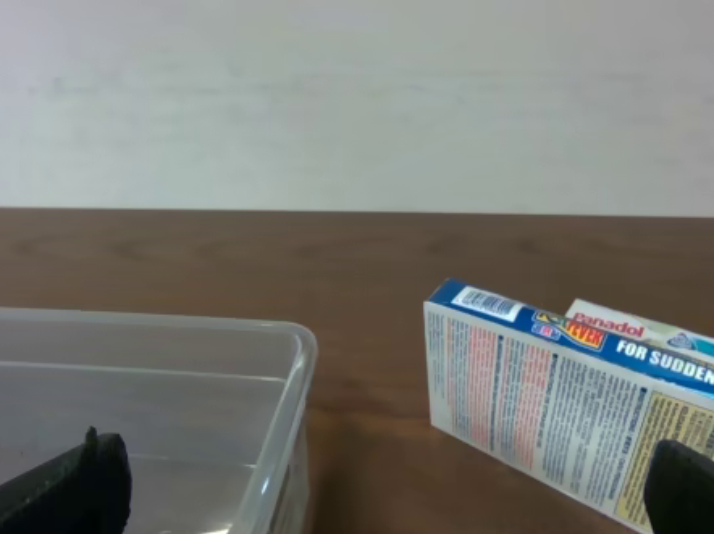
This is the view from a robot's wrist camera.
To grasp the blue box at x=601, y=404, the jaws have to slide right.
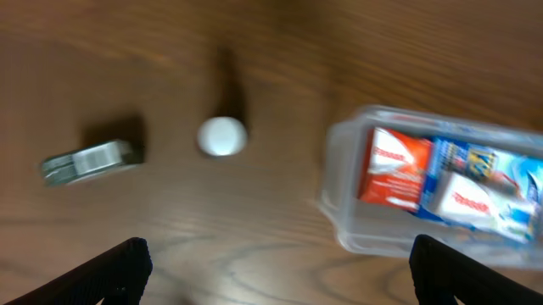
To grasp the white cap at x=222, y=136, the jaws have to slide left.
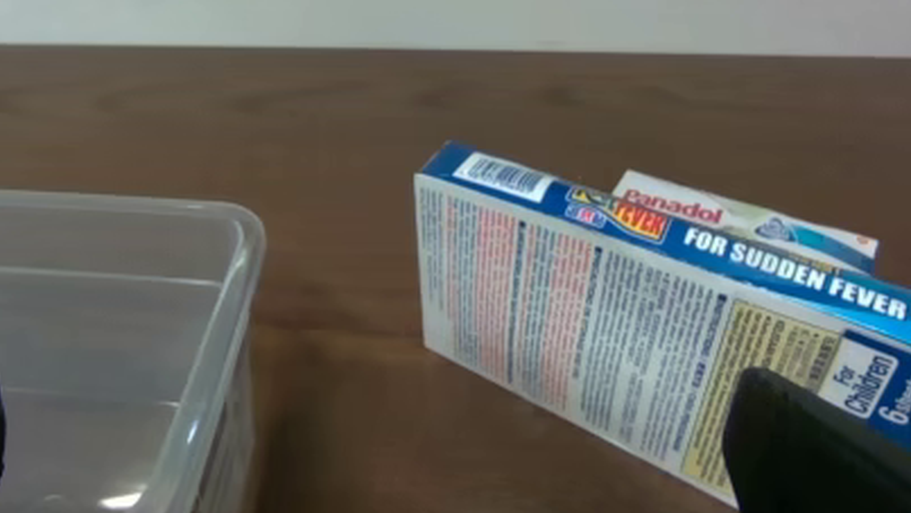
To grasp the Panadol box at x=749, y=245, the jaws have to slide right.
